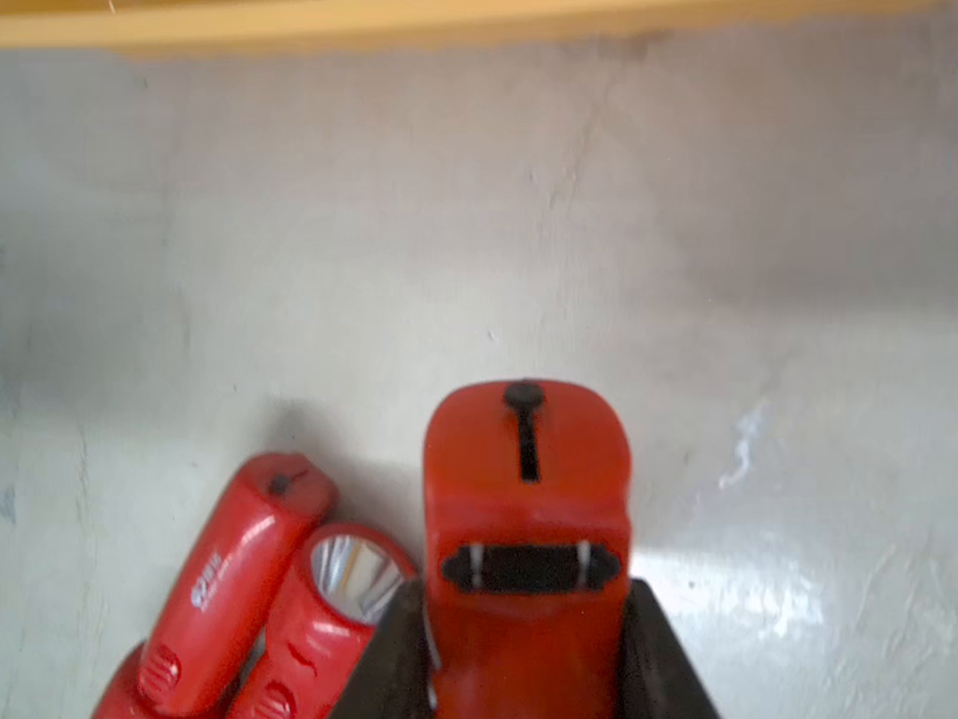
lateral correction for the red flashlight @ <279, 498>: left
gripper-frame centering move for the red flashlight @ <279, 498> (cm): 8.5 left, then 6.7 down
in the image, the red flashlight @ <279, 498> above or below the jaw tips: above
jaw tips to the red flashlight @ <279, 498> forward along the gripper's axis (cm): 9.2
